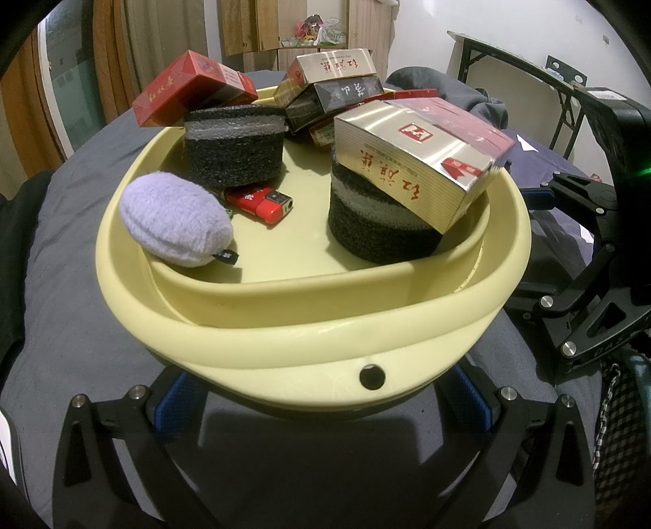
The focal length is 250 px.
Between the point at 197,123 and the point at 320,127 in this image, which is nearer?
the point at 197,123

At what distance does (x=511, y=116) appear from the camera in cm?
124.7

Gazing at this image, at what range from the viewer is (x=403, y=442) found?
8.0cm

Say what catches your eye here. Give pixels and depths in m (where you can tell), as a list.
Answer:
- black foam ring (378, 227)
- cream plastic basin (317, 346): 0.056 m
- dark blue-grey sheet (81, 325)
- red lighter (260, 203): 0.134 m
- folding table (507, 56)
- lilac knitted ball (175, 219): 0.081 m

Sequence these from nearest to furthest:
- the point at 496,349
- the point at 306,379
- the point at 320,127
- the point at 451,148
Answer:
1. the point at 306,379
2. the point at 451,148
3. the point at 496,349
4. the point at 320,127

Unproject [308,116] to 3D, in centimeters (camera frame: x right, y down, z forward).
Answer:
(-1.2, -10.1, 14.4)

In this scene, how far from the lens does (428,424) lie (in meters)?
0.083

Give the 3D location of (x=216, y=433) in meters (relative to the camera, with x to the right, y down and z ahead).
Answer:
(-0.045, 0.069, 0.079)

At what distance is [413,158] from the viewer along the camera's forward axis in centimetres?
7.2

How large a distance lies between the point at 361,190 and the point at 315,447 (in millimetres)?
106

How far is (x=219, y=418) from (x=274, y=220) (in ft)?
0.343

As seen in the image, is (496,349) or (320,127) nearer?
(496,349)

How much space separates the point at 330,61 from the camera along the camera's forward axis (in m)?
0.117

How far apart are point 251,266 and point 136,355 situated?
80 mm

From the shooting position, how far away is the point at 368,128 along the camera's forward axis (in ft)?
0.262

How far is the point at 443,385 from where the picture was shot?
0.090 meters

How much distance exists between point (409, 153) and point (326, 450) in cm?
11.5

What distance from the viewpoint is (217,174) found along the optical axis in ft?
0.397
